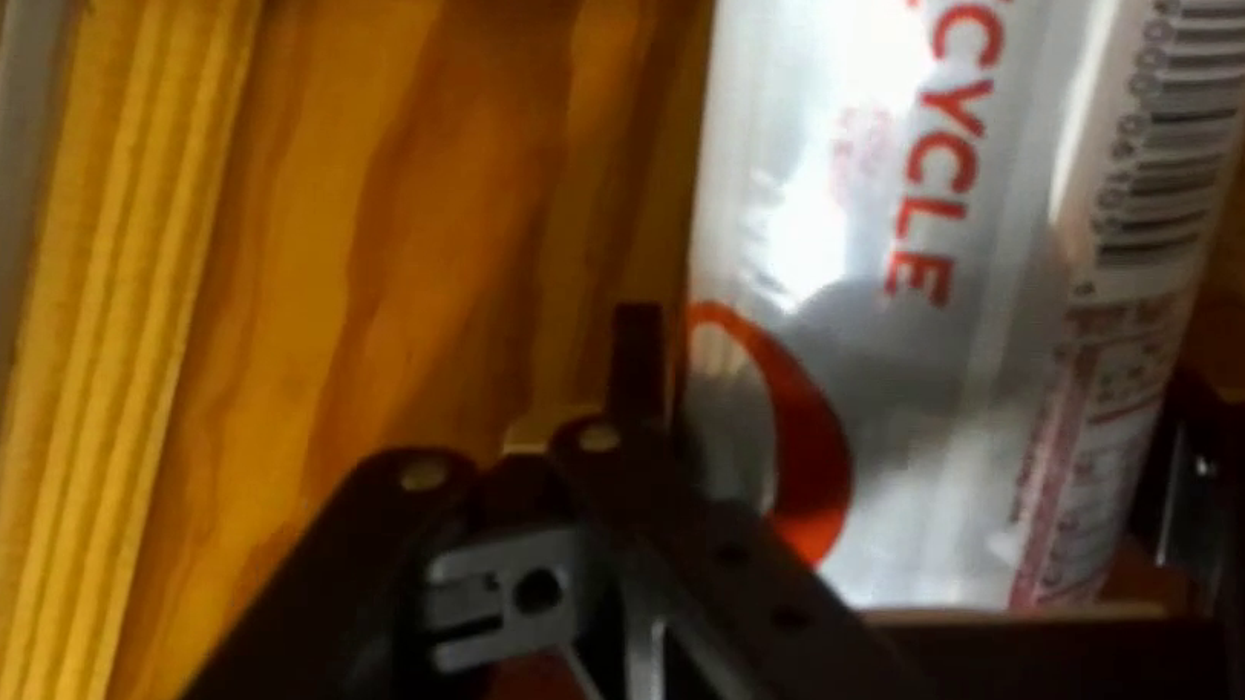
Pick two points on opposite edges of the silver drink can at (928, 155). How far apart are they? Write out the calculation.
Physical size ≈ 5.6 cm
Edges: (701, 131), (1225, 188)
Size in the image = √((1225 − 701)² + (188 − 131)²) = 527 px
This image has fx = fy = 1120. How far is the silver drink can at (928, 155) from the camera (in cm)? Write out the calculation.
Distance from the camera = focal length × physical size ÷ size in the image = 1120 × 5.6 ÷ 527 = 11.9 cm
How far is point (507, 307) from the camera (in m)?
0.277
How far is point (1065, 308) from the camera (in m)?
0.117
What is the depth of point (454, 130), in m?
0.239
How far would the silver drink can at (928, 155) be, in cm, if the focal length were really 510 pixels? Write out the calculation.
Distance from the camera = focal length × physical size ÷ size in the image = 510 × 5.6 ÷ 527 = 5.4 cm
